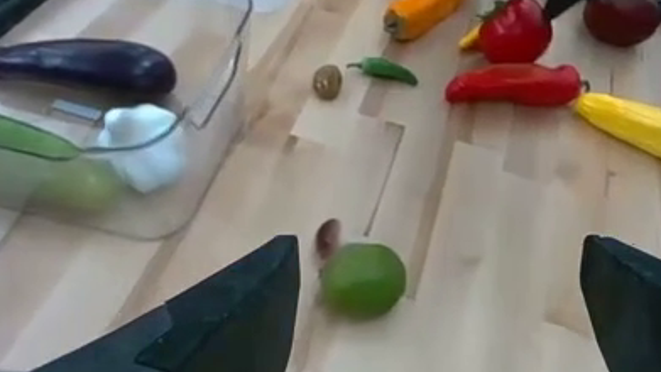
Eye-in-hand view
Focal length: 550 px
1. If you had to point to where the garlic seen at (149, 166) is, would you point right or left of centre?
left
2. If you slide a card upward over the picture from the bottom, which of the garlic or the green lime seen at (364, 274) disappears later?
the garlic
3. Taking the eggplant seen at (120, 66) as zero, is the gripper's sideways error toward the camera's left or right?
right
4. If I want a cropped picture showing the garlic without the cucumber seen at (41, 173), should I cut from the left or right side?
left
5. A pointer held at the eggplant should indicate the green lime. Which way in the image does it aim horizontally, right or left?
right
6. If you cut the photo in half but wanted to keep the cucumber, which half would you keep, right or left?
left
